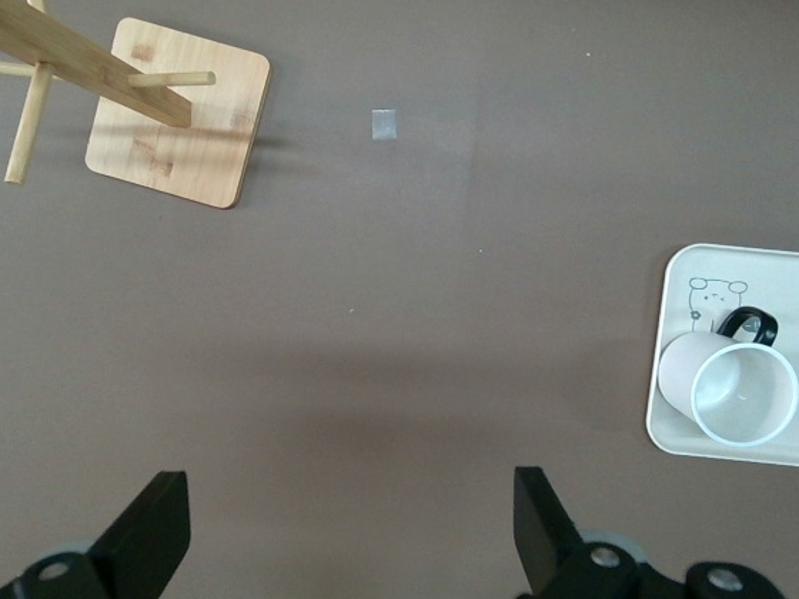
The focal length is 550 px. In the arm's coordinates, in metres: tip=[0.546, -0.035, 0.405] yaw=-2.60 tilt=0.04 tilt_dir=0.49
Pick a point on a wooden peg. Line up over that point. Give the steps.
Wooden peg: pixel (22, 151)
Going straight down, the gripper lands at: (396, 298)
Offset right in the image ≈ -0.216 m
Offset up in the image ≈ 0.124 m
Image right, in the arm's axes = (cos(yaw), sin(yaw)) = (cos(-2.60), sin(-2.60)) = (-0.857, -0.516)
Image up, in the arm's axes = (-sin(yaw), cos(yaw)) = (0.516, -0.857)
Move = offset right × image right + offset up × image up = -0.216 × (-0.857, -0.516) + 0.124 × (0.516, -0.857) = (0.249, 0.005) m
Target = tip + move = (0.546, -0.035) + (0.249, 0.005) = (0.795, -0.030) m
Distance to move = √(0.249² + 0.005²) = 0.249 m
Lined up before the move (within 0.02 m)? 0.249 ≥ 0.02, so no
